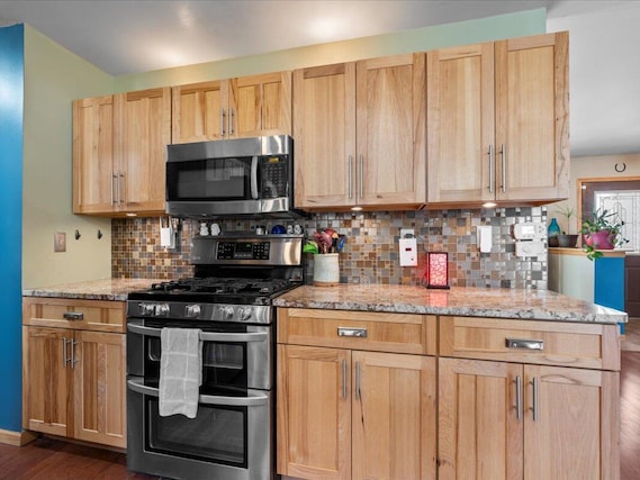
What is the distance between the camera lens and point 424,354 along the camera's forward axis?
1.55m

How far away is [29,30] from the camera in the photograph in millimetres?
2151

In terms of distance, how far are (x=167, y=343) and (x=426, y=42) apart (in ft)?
7.44

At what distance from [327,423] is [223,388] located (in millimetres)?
514

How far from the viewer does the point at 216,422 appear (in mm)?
1715

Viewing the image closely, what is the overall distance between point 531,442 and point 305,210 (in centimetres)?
154

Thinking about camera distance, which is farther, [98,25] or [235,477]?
[98,25]

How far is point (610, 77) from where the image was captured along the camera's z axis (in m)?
3.21

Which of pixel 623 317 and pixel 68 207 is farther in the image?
pixel 68 207

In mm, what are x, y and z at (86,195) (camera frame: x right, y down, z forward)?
(-1595, -307, 2412)

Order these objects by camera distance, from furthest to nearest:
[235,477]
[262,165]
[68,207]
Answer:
1. [68,207]
2. [262,165]
3. [235,477]

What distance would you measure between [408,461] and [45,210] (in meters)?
2.50

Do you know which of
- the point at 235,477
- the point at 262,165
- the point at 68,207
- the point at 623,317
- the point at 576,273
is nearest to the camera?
the point at 623,317

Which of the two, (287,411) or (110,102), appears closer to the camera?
(287,411)

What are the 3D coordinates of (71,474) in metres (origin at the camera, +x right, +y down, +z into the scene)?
(-1.28, 1.21, 1.82)

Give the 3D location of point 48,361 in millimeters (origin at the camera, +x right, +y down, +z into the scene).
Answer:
(-1551, 695, 2017)

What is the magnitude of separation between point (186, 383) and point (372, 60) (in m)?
1.91

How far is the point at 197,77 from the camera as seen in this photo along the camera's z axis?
8.68ft

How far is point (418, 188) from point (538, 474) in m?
1.32

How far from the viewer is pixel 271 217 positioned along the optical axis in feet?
7.77

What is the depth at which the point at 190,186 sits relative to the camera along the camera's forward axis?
214cm

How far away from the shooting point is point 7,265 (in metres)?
2.11

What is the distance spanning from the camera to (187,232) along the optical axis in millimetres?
2582
